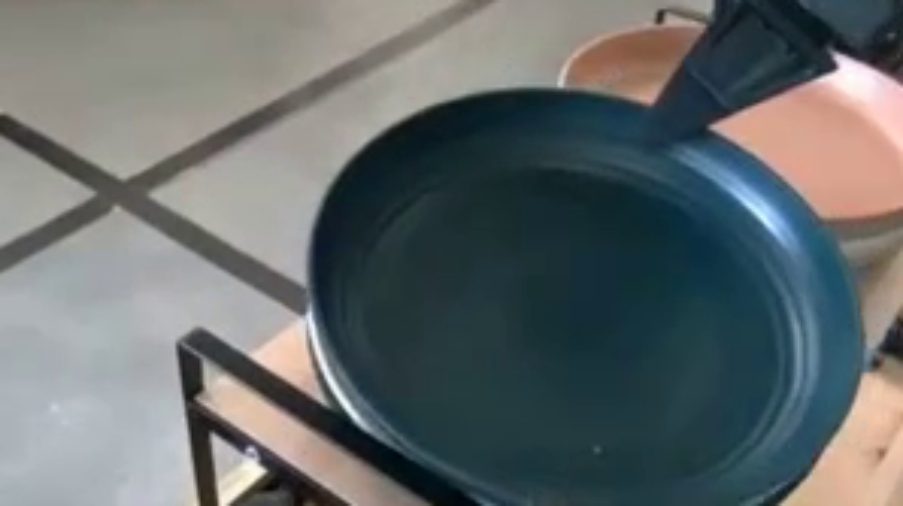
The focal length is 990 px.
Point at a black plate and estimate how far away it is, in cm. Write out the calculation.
Position in the image: (586, 313)
Edge pixels: (311, 269), (863, 348)
Size in pixels = √((863 - 311)² + (348 - 269)²) = 558 px
True size ≈ 19.8 cm
Depth = focal length × true size / size in pixels = 990 × 19.8 / 558 = 35.1 cm
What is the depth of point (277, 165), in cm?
239.9
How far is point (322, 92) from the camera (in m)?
2.67
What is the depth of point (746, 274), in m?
0.38
